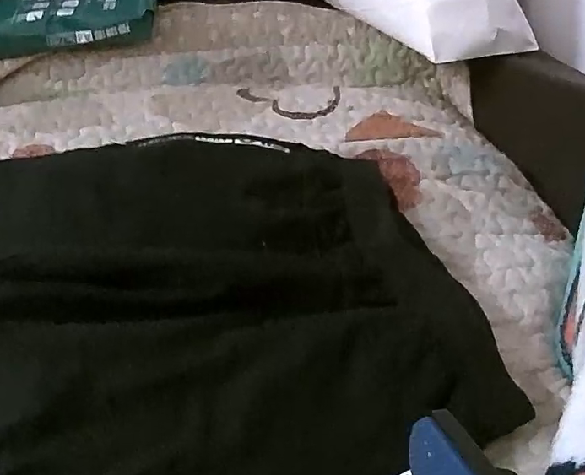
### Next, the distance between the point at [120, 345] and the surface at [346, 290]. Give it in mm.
143 mm

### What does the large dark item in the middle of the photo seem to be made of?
Soft fabric

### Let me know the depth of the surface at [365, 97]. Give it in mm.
584 mm

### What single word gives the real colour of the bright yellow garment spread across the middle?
Black

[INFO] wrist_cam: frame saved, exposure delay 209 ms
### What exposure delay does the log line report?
209 ms

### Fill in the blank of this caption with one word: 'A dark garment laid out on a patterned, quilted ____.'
Bedspread

